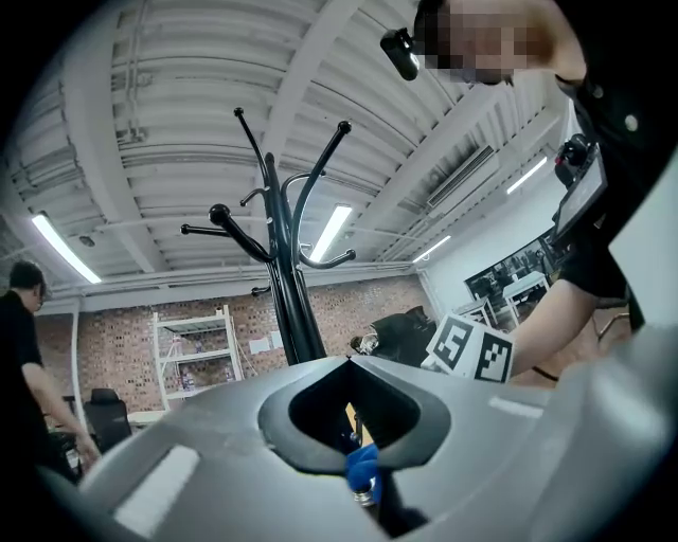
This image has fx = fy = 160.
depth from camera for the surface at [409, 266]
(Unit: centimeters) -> 488.3 centimeters
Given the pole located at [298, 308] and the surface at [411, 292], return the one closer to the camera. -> The pole located at [298, 308]
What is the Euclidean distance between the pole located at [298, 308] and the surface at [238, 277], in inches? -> 112.3 inches
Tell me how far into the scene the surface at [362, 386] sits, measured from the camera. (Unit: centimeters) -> 8.8 centimeters
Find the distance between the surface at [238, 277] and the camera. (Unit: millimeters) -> 2452 millimeters
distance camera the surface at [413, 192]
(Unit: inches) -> 100.7 inches
